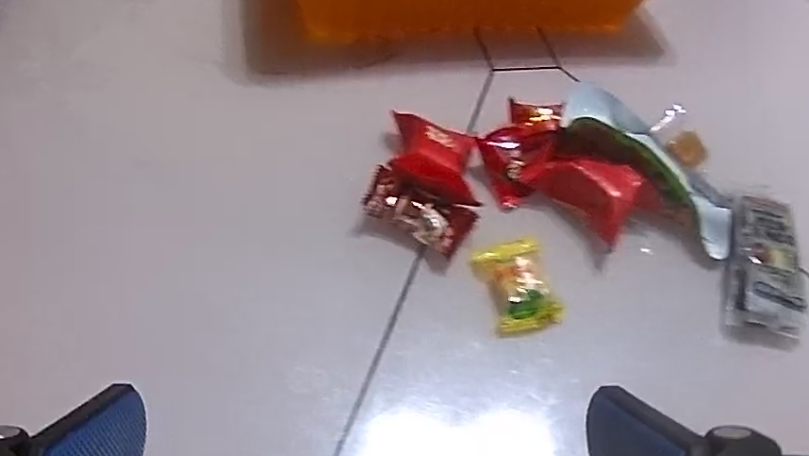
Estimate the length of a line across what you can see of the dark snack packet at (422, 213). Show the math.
Actual span ≈ 5.2 cm
Endpoints: (370, 187), (466, 236)
Span in the image = √((466 - 370)² + (236 - 187)²) = 108 px
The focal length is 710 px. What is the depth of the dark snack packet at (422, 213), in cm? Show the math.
Depth = focal length · actual span / span in the image = 710 · 5.2 / 108 = 34.2 cm
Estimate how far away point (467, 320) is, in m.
0.32
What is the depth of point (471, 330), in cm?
31.8
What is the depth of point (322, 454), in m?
0.28
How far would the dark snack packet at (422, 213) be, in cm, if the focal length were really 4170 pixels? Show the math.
Depth = focal length · actual span / span in the image = 4170 · 5.2 / 108 = 200.8 cm
